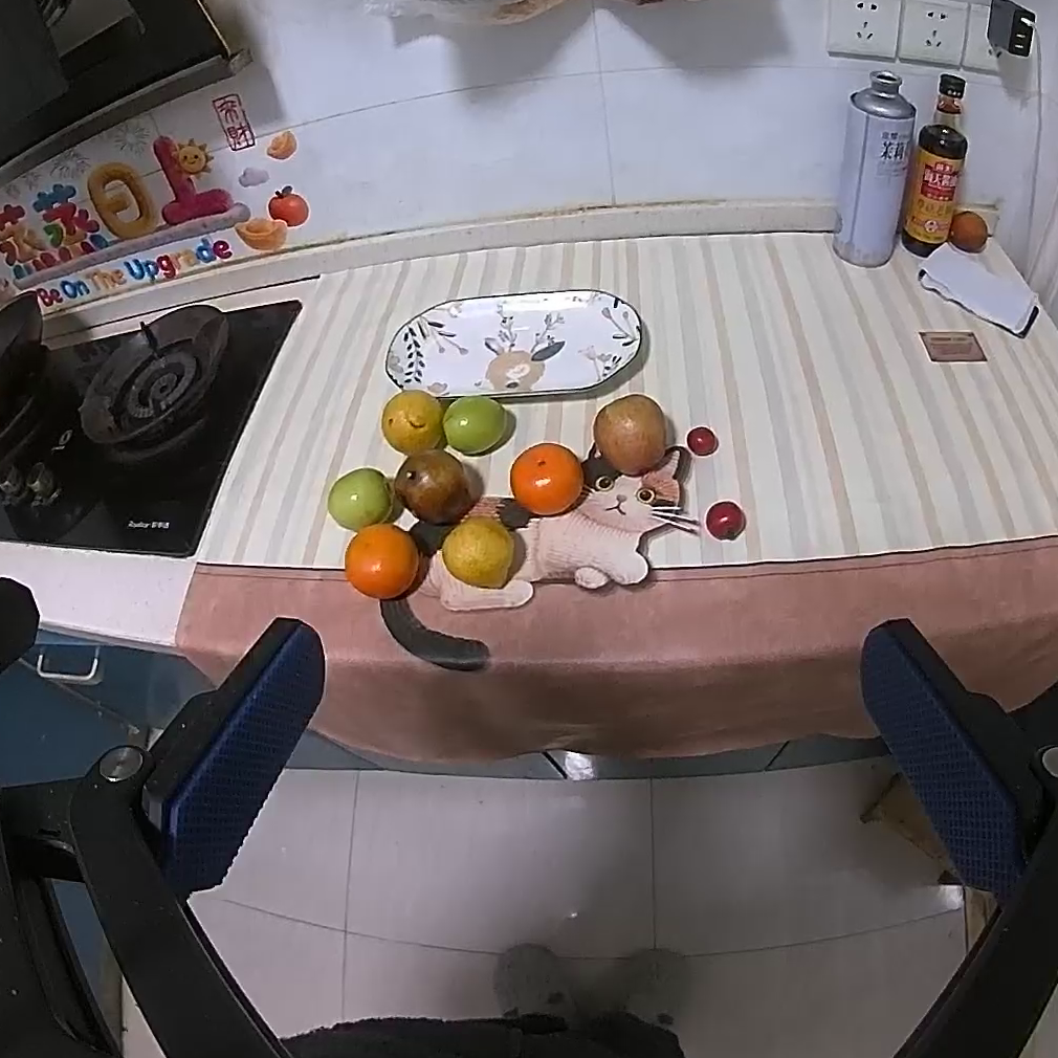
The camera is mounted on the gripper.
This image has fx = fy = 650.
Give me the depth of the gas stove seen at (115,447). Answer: 0.685 m
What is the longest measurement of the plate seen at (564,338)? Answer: 0.283 m
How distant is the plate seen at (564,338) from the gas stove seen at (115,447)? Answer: 0.608 m
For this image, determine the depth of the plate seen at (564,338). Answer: 0.706 m
